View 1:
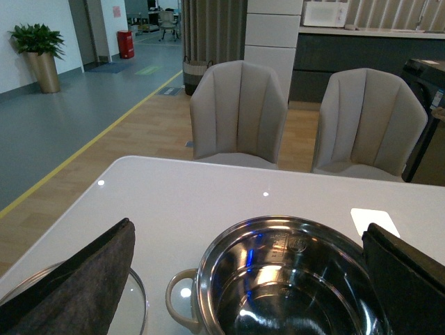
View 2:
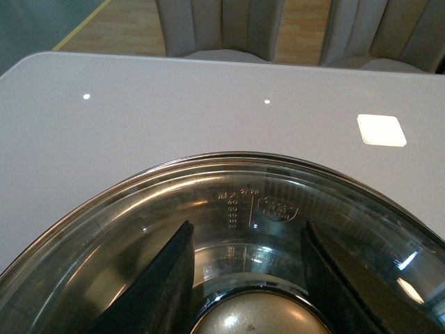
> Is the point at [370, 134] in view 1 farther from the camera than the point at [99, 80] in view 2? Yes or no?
Yes
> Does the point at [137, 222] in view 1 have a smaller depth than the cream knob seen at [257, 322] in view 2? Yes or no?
No
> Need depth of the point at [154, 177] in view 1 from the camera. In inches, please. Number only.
30.7
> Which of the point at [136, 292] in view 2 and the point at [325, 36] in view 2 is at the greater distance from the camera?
point at [325, 36] in view 2
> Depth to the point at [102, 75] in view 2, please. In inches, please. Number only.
20.7
